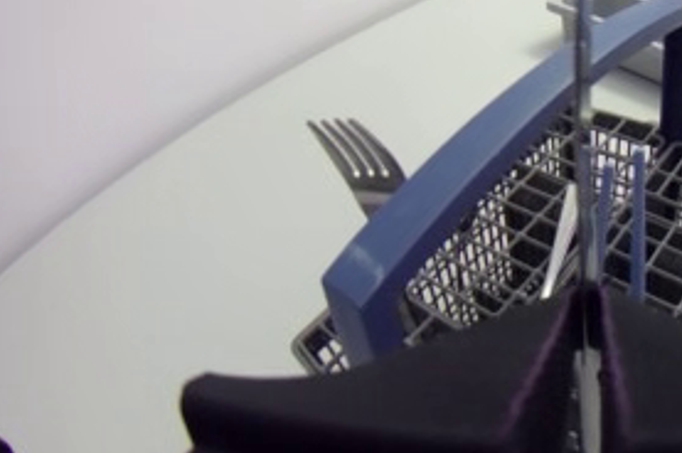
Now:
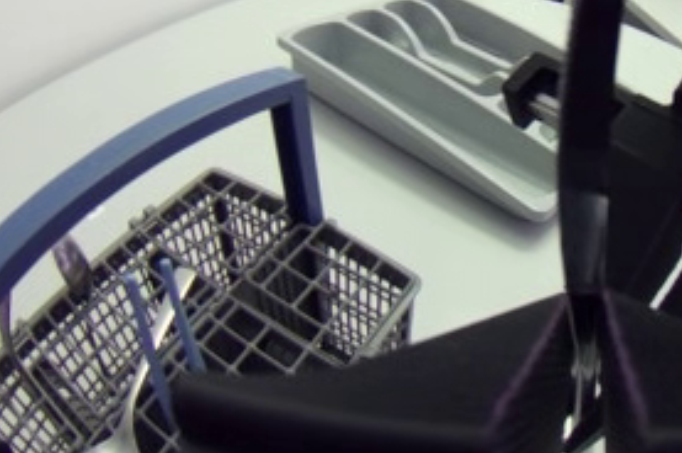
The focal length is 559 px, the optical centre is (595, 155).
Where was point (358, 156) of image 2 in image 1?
[641, 101]
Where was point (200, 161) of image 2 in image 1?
hidden
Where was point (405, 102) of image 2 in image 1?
hidden
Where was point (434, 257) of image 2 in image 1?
out of view
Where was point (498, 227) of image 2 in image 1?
out of view
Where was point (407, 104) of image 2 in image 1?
out of view
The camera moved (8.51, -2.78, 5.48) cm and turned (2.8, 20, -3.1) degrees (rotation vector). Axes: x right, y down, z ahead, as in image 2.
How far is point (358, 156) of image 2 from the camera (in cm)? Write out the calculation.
Match in image 1: (641, 101)
Lens distortion: too large to triangulate
Estimated depth ≈ 49.5 cm
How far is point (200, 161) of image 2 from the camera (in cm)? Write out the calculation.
Match in image 1: hidden, so can't triangulate
Estimated depth ≈ 42.1 cm
